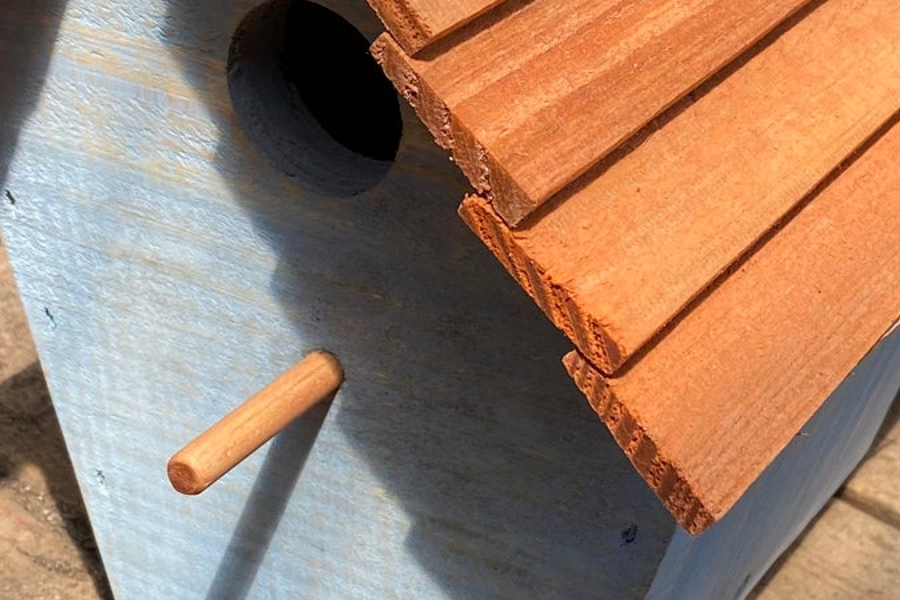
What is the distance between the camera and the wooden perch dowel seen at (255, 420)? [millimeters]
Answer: 469 millimeters
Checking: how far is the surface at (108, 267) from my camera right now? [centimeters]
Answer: 51 centimeters
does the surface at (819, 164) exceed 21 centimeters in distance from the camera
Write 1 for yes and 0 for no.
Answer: 1
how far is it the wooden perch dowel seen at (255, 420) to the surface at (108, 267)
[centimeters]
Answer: 5 centimeters
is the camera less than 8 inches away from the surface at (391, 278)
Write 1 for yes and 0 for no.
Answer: 0
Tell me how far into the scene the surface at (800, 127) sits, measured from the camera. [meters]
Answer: 0.46 meters
